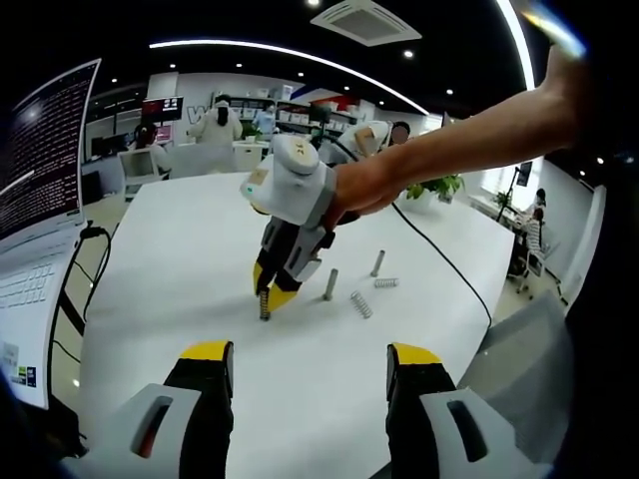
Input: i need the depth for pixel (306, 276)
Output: The depth is 9.3 in.
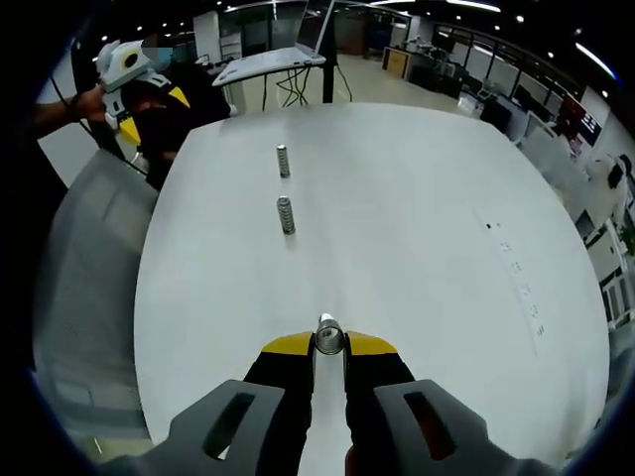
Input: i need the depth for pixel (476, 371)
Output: The depth is 6.8 in.
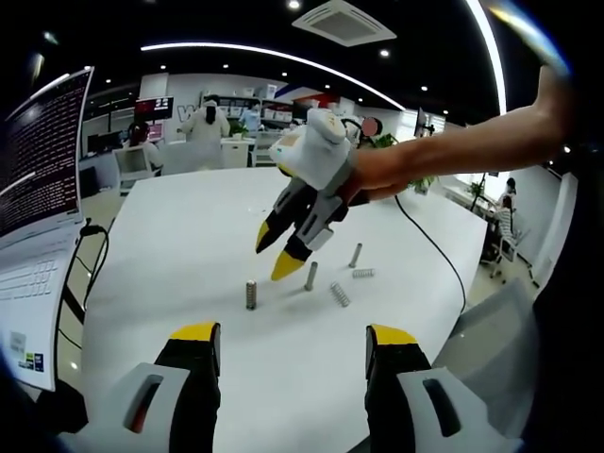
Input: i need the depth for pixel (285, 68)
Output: The depth is 168.6 in.
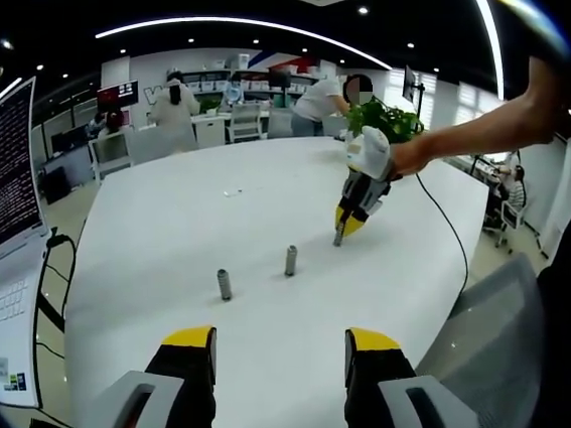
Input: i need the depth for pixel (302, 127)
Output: The depth is 68.9 in.
